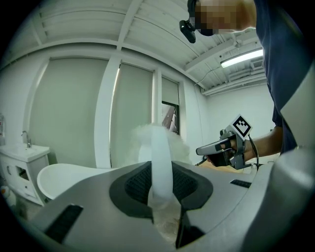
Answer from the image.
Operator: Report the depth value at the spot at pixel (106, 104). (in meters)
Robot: 0.910 meters
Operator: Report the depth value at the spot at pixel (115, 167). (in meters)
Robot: 1.078 meters
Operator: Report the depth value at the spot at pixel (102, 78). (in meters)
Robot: 0.960 meters
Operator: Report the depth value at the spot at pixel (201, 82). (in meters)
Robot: 2.021 meters
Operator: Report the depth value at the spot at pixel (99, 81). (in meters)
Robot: 0.943 meters
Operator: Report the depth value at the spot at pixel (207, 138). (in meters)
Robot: 2.321 meters
